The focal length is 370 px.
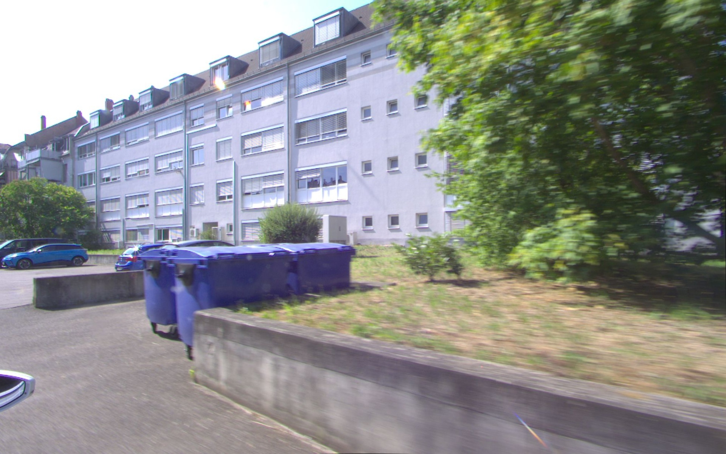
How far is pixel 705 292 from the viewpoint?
4641 mm

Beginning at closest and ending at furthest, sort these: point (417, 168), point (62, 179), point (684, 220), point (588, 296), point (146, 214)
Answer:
point (684, 220)
point (588, 296)
point (417, 168)
point (146, 214)
point (62, 179)

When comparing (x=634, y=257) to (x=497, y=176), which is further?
(x=497, y=176)

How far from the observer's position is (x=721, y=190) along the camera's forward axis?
413 centimetres

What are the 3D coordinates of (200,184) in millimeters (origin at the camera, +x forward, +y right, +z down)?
(29868, -13129, -3862)

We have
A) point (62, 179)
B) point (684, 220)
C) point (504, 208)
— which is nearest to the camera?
point (684, 220)

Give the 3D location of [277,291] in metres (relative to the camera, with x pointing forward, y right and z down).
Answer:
(4.72, -1.09, 0.70)

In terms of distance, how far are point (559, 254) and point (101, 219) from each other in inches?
1804

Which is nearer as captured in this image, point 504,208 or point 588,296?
point 588,296

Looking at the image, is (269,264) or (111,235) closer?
(269,264)

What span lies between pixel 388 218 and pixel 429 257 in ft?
48.1

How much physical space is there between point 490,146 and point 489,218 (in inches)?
81.1

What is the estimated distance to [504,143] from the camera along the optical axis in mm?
4210

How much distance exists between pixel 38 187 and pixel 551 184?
45483 millimetres

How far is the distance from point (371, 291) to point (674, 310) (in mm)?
3265

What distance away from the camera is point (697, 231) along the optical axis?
3841 millimetres

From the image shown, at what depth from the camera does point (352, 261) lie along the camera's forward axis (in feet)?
19.2

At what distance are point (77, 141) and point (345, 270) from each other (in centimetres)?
4987

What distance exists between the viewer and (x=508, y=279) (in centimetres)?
630

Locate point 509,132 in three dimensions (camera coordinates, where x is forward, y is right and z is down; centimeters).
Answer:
(421, 166, -111)

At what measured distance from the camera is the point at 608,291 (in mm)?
4608

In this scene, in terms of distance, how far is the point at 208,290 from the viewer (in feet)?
13.5

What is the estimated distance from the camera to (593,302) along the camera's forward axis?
4.03m
